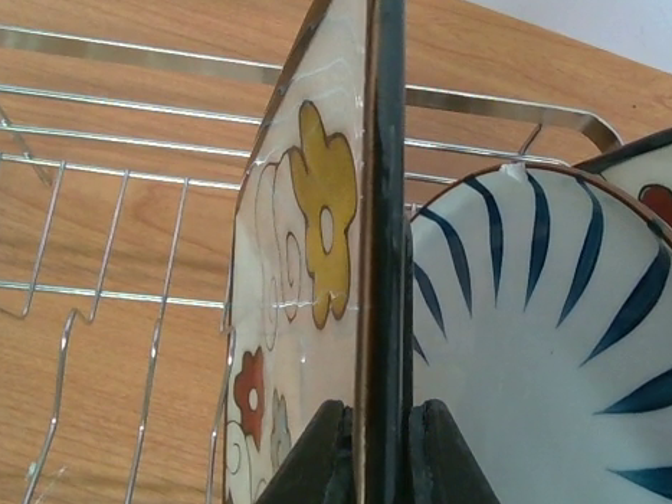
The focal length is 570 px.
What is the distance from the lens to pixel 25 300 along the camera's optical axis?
29.8cm

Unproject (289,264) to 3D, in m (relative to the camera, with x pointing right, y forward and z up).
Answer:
(-0.011, 0.141, -0.003)

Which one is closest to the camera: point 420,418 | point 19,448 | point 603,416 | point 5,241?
point 420,418

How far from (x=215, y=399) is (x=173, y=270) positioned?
7.1 centimetres

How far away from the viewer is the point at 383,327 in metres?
0.075

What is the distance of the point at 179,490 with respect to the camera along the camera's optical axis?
0.282 metres

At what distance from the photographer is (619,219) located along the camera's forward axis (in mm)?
154

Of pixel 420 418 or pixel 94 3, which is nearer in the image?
pixel 420 418

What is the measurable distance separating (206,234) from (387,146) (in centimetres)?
24.6

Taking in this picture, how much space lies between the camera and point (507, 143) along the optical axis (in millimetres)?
342

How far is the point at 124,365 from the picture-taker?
0.294 metres

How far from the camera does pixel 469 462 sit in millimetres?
71

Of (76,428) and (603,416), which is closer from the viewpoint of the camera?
(603,416)

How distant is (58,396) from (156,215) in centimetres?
10.2

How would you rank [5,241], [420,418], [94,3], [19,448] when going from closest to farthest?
[420,418] < [19,448] < [5,241] < [94,3]

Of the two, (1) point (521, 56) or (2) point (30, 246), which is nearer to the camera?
(2) point (30, 246)

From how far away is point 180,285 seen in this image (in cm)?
30.5

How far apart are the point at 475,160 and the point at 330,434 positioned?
281mm

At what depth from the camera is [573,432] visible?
0.535 feet

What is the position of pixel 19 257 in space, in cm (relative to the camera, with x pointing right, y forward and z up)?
(-16.3, 30.2, -0.2)

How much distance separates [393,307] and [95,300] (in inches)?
10.16

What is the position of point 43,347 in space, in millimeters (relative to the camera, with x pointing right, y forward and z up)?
(-146, 293, -48)

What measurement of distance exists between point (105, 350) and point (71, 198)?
0.278ft
